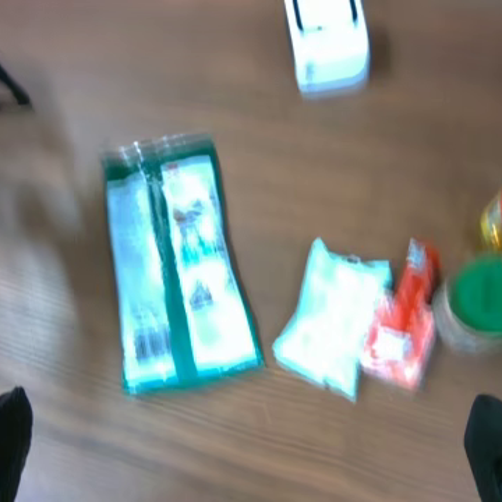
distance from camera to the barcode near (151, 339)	46.2 cm.
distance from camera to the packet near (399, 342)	43.6 cm.
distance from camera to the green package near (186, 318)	46.6 cm.
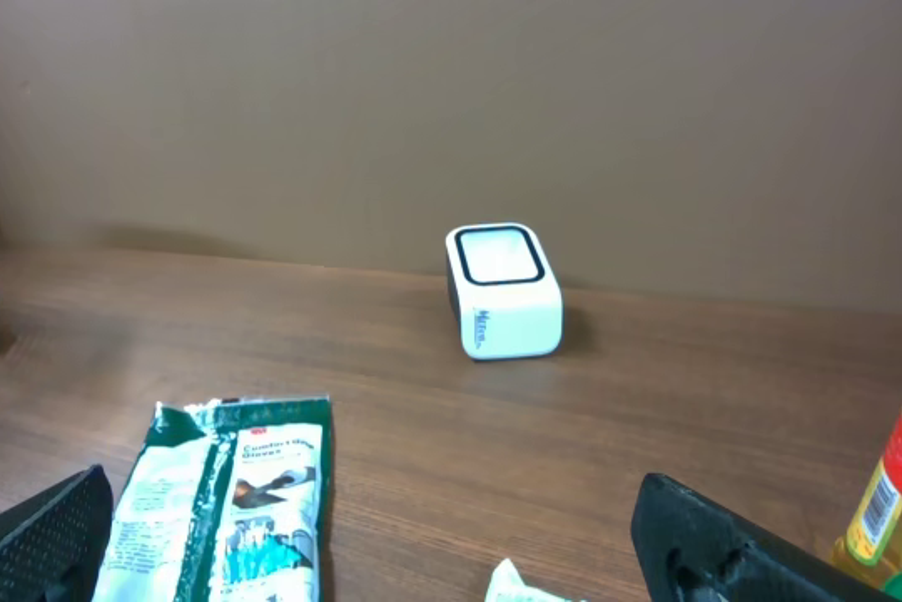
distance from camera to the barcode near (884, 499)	23.8 cm.
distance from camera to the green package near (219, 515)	31.7 cm.
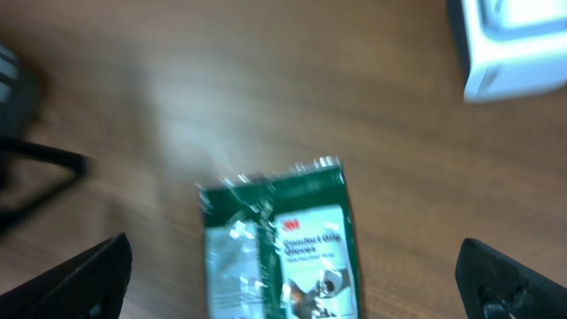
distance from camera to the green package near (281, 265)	29.0 cm.
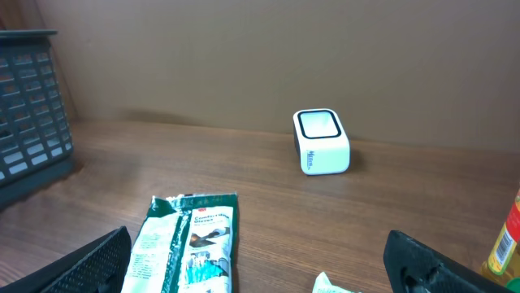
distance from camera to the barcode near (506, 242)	23.8 cm.
